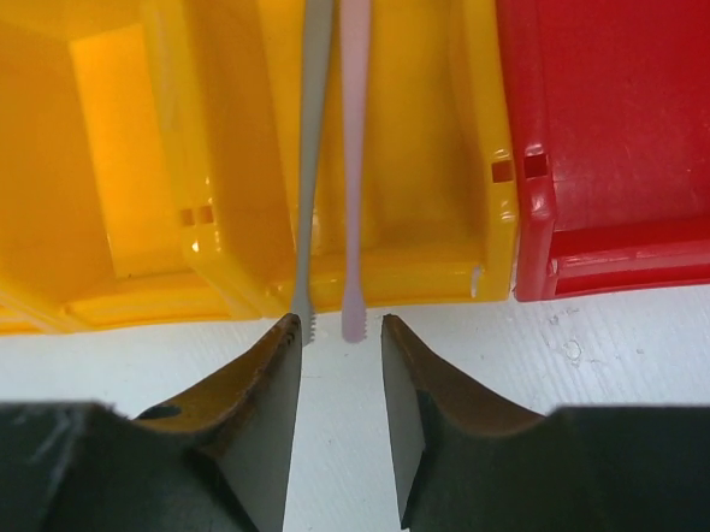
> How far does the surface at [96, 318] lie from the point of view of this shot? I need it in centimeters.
roughly 25.5 cm
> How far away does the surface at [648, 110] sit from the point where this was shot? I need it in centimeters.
roughly 21.2 cm
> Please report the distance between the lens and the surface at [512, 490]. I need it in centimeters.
roughly 4.5 cm
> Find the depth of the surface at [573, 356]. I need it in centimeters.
roughly 23.8 cm
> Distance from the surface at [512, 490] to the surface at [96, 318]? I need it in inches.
roughly 10.4 in
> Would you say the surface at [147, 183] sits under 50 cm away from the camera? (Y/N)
Y
